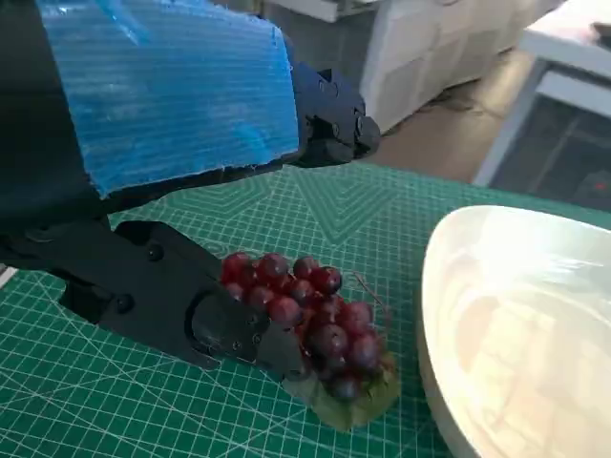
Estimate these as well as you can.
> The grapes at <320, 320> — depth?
212 mm
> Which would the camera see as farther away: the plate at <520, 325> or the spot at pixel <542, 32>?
the spot at pixel <542, 32>
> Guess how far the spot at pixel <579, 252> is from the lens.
304 mm
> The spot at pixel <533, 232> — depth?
300 mm
